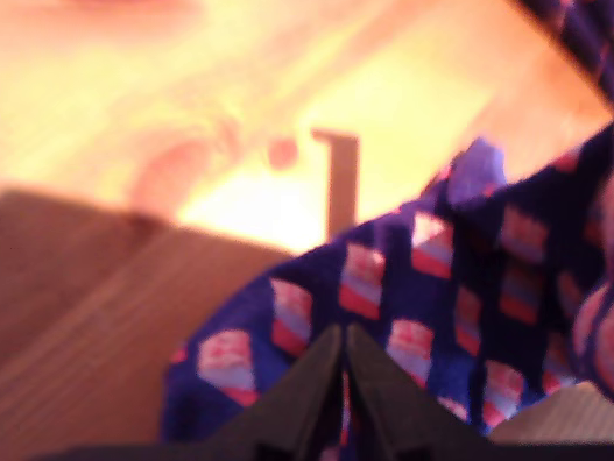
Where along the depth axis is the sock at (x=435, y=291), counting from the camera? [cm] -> ~17.9 cm
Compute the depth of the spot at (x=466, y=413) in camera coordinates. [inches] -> ~6.8 in
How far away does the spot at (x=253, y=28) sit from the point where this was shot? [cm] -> ~20.6 cm
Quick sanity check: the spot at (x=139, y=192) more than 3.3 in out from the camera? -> yes
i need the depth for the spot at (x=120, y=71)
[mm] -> ~188 mm
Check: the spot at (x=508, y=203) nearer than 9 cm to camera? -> no
